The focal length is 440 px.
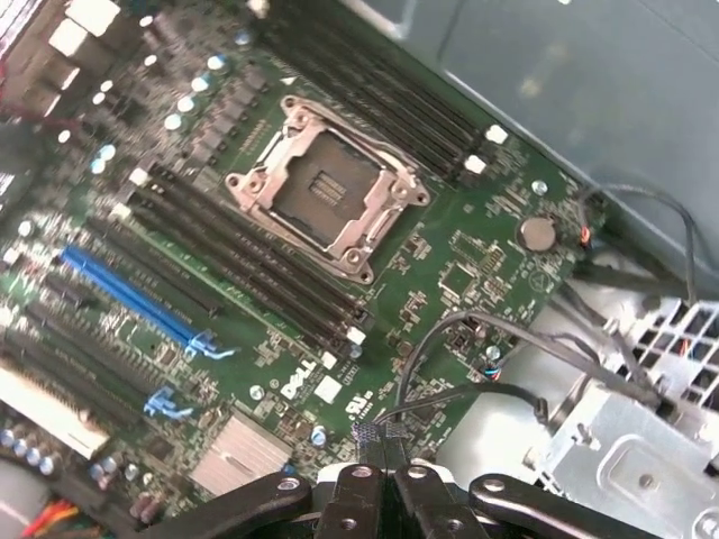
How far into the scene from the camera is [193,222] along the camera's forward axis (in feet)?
0.828

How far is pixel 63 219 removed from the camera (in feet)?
0.834

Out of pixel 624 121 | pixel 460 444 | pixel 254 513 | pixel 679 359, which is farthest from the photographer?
pixel 460 444

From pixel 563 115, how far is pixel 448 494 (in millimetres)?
194

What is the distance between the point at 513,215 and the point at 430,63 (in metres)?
0.098

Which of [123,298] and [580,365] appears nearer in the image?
[580,365]

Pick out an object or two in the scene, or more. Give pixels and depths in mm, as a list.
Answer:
- dell logo [290, 385]: 259 mm

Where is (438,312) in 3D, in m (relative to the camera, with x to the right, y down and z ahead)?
(0.047, 0.022, 0.259)

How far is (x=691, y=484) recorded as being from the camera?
18.1 centimetres

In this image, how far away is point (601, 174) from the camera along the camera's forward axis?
0.239 metres

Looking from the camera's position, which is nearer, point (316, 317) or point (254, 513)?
point (254, 513)

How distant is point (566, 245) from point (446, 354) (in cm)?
9.5

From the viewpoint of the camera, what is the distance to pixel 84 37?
8.83 inches

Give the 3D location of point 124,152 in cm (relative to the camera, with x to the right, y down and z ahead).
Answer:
(-13.5, -7.1, 25.3)

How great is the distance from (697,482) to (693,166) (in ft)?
0.434

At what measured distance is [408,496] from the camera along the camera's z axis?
0.088m

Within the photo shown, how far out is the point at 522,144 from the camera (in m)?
0.257

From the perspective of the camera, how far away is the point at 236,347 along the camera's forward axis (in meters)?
0.257
